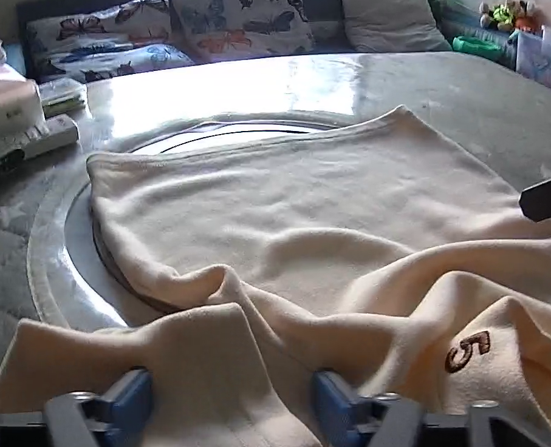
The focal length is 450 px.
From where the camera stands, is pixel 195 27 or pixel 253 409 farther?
pixel 195 27

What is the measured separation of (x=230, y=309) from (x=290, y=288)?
69 mm

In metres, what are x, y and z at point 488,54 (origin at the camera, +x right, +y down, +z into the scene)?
(1.088, -0.877, 2.003)

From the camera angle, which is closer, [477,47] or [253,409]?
[253,409]

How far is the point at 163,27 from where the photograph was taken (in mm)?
1729

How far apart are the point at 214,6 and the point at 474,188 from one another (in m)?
1.78

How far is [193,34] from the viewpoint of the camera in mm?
1797

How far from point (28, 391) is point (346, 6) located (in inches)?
92.82

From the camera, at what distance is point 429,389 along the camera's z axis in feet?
0.47

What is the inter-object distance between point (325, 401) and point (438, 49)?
7.805 ft

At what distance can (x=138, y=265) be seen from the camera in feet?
0.70

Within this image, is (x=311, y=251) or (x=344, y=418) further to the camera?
(x=311, y=251)

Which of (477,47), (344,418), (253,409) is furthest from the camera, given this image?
(477,47)

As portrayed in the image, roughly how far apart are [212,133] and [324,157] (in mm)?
99

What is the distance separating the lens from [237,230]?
257 mm

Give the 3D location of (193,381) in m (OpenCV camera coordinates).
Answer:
(-0.027, 0.052, 0.140)

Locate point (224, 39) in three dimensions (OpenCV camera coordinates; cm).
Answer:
(-20.2, -79.1, 180.6)

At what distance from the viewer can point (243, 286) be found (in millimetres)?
173

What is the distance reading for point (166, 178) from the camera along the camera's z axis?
30.2cm

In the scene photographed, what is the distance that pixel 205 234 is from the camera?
0.828 feet

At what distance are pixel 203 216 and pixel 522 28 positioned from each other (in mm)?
2431

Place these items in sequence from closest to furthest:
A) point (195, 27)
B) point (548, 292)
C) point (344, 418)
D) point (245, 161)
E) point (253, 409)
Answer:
point (344, 418)
point (253, 409)
point (548, 292)
point (245, 161)
point (195, 27)

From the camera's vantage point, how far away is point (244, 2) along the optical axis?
5.995 feet
